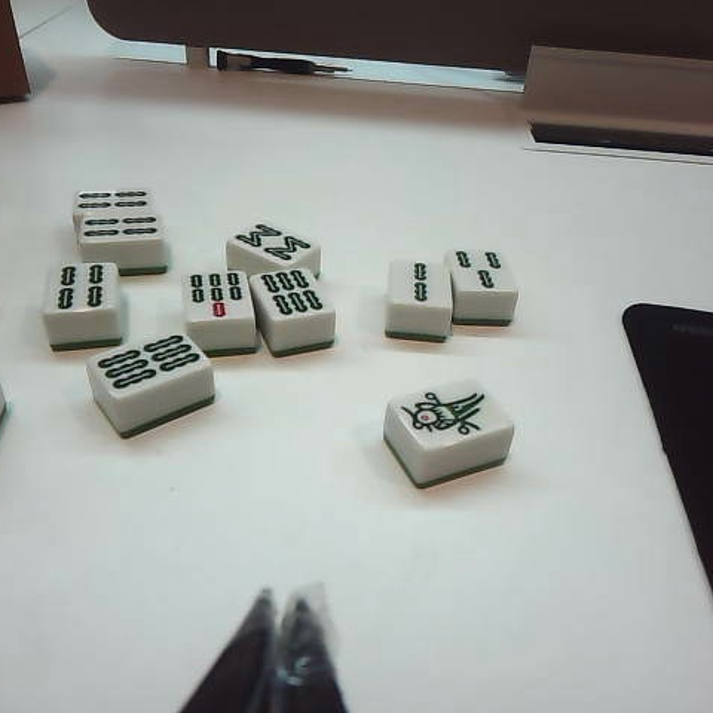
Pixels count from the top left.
[request] teleop check: sideways distance from claw to the bird-marked tile? Give it in metres. Use a full sentence.
[reply] To line the gripper up with the bird-marked tile, it needs to move 0.048 m right.
[request] Quick one: depth of the bird-marked tile? Give it in metres. Tell me briefly.
[reply] The bird-marked tile sits 0.263 m from the camera.
